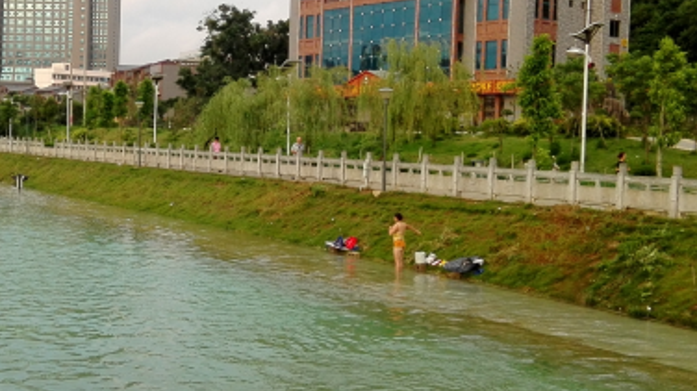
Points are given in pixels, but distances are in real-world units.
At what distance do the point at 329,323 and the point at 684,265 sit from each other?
26.9ft

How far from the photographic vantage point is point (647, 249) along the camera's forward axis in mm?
22397

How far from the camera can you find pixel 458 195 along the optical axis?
1191 inches

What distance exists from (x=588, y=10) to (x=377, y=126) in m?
17.4

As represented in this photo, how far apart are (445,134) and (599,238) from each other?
2474cm

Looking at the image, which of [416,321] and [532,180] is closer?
[416,321]

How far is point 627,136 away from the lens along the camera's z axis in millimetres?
46950

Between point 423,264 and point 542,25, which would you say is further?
point 542,25

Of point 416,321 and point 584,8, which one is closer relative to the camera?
point 416,321

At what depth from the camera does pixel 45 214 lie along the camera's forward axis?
41.6 metres

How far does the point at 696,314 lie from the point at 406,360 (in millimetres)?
7004

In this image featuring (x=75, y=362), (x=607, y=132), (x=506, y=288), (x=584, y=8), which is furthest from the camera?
(x=584, y=8)

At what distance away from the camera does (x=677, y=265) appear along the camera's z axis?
21624 mm

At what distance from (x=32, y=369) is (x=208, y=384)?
118 inches

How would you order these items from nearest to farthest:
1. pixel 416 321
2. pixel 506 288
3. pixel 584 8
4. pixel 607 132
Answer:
pixel 416 321 → pixel 506 288 → pixel 607 132 → pixel 584 8

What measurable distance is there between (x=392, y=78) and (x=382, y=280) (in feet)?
73.1

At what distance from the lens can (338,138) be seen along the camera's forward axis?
50.6 meters

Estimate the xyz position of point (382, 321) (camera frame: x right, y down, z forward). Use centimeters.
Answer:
(71, 271, 1998)

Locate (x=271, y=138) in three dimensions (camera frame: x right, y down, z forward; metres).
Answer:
(-4.37, -3.25, 51.31)

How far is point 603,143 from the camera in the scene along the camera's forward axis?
44233 millimetres

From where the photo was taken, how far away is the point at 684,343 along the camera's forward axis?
61.4 feet

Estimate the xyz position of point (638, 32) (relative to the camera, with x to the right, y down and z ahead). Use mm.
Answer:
(21150, -12052, 69333)

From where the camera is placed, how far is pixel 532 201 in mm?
27820
